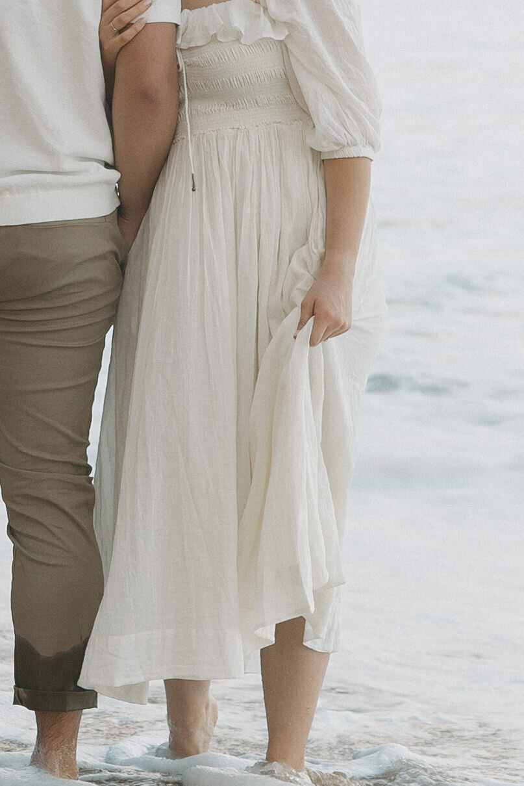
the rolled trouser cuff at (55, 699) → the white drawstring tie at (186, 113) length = 3.3 ft
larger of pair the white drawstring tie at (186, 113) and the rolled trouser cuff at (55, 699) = the white drawstring tie
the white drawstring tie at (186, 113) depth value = 8.5 ft
